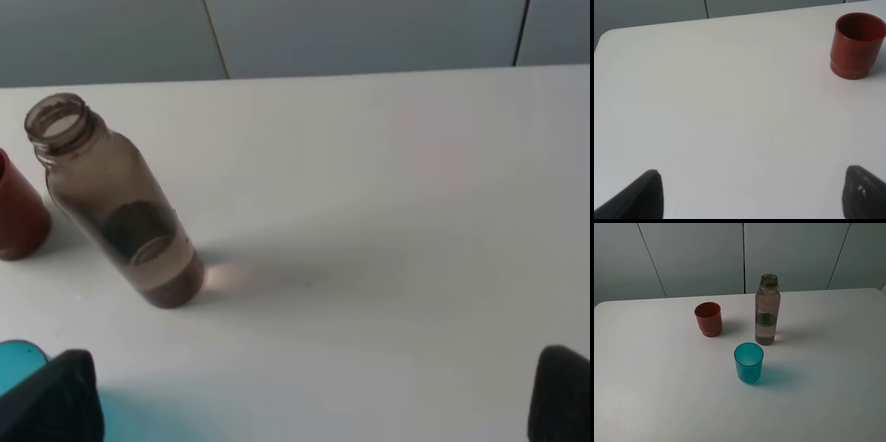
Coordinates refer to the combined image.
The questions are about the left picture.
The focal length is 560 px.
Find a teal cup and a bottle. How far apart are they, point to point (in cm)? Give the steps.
Teal cup: at (21, 356), depth ≈ 41.0 cm
Bottle: at (115, 203), depth ≈ 38.2 cm
Difference across the image ≈ 13.4 cm
Depth difference = 41.0 − 38.2 = 2.8 cm
Total distance = √(difference across the image² + depth difference²) = √(13.4² + 2.8²) = 13.7 cm
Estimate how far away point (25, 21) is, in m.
0.798
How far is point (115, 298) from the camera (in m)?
0.514
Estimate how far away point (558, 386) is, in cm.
10.4
